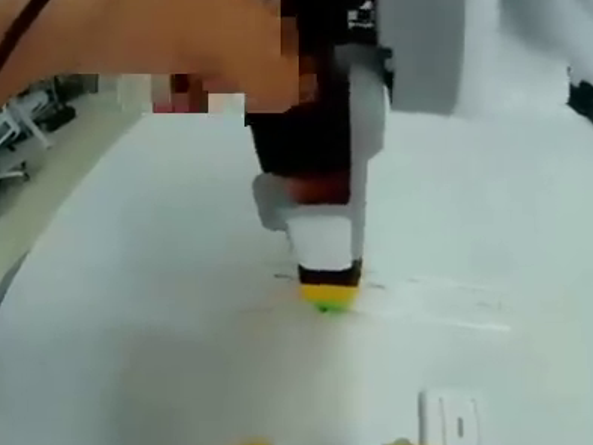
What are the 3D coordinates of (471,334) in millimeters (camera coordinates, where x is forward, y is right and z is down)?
(175, 114, 68)

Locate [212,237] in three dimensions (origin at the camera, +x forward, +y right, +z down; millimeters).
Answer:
(234, -63, 10)

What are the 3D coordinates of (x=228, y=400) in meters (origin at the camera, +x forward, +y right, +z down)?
(0.146, -0.038, 0.091)

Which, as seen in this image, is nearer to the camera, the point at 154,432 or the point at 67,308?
the point at 154,432

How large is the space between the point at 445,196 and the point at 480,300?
0.390 ft

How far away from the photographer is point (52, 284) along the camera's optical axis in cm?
20.1

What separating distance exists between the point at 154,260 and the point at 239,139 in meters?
0.180

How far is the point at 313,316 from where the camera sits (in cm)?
18.6

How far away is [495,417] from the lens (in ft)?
0.436

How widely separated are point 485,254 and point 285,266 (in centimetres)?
16.2

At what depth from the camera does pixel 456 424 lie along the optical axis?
5.22 inches

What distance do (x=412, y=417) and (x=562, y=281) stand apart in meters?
0.201

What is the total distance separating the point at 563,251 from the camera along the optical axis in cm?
24.1

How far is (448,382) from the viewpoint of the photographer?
15.2 cm

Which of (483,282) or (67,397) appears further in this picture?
(483,282)

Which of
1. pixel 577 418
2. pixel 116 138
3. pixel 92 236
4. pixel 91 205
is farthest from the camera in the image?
pixel 116 138

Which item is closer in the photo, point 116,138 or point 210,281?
point 210,281

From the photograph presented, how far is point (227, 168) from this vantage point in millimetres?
302

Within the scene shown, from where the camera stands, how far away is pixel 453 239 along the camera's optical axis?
239 millimetres

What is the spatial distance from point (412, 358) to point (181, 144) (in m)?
0.318

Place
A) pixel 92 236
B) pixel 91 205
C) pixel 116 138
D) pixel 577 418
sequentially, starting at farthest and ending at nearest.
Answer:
1. pixel 116 138
2. pixel 91 205
3. pixel 92 236
4. pixel 577 418

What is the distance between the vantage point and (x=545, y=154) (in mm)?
413

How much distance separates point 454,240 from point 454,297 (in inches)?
2.35
